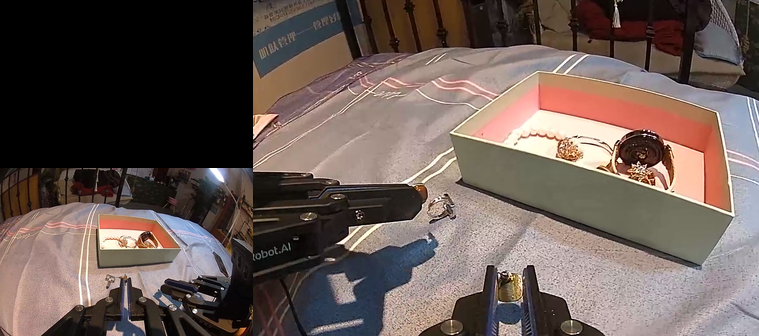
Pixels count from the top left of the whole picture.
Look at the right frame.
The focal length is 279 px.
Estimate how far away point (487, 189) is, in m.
0.218
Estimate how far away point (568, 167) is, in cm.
16.0
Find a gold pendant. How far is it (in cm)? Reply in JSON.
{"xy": [510, 288], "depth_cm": 12.0}
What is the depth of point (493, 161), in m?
0.192
